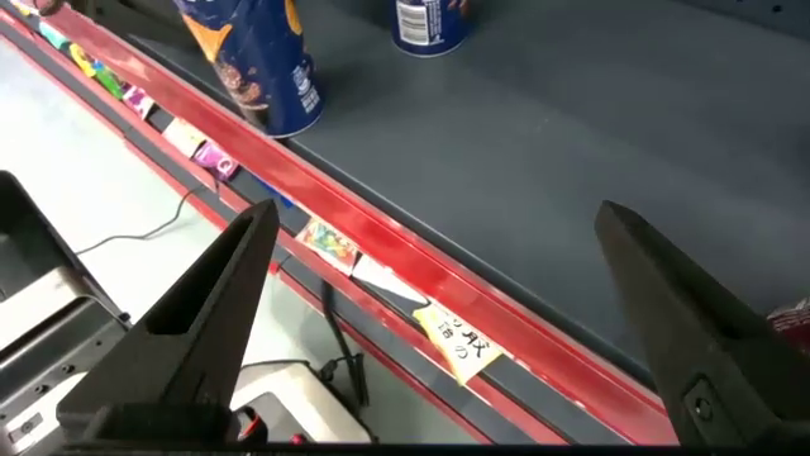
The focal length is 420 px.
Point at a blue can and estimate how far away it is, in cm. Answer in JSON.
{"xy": [246, 31], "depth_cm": 23.2}
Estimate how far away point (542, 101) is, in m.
0.301
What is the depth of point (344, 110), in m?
0.317
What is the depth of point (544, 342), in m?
0.232
